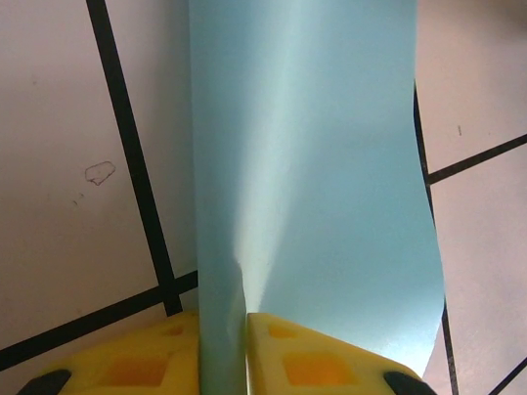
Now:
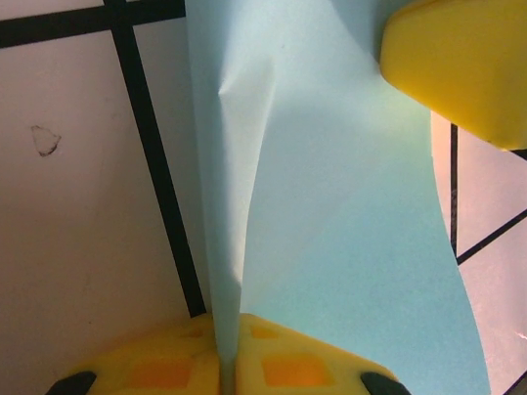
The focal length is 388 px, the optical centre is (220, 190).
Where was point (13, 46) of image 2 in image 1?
[94, 330]
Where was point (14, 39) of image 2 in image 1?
[95, 325]
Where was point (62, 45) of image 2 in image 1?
[128, 321]
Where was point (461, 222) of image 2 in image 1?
[462, 384]
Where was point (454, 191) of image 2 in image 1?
[450, 358]
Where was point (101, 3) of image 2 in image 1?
[156, 284]
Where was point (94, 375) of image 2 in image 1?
on the gripper
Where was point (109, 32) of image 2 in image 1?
[161, 304]
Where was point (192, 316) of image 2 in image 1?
on the gripper
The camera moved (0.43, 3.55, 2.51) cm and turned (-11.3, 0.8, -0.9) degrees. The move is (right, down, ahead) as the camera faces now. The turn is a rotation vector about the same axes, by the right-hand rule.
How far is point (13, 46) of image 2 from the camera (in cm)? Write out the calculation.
In image 1: (94, 330)
Lens distortion: small
With the camera's turn undone = (94, 330) rotated by (11.3, -0.8, 0.9) degrees = (93, 247)
Shift in y = 247 − 46 = 201 px
Pixels from centre = 247 − 190 = 57 px
Depth = (focal length × move down − pixels from centre × move ahead) / shift = (388 × 3.55 − 57 × 2.51) / 201 = (1377.4 − 143.07) / 201 = 1234.33 / 201 = 6.1 cm
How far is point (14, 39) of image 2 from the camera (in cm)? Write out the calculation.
In image 1: (95, 325)
Lens distortion: small
With the camera's turn undone = (95, 325) rotated by (11.3, -0.8, 0.9) degrees = (93, 242)
Shift in y = 242 − 39 = 203 px
Pixels from centre = 242 − 190 = 52 px
Depth = (focal length × move down − pixels from centre × move ahead) / shift = (388 × 3.55 − 52 × 2.51) / 203 = (1377.4 − 130.52) / 203 = 1246.88 / 203 = 6.1 cm
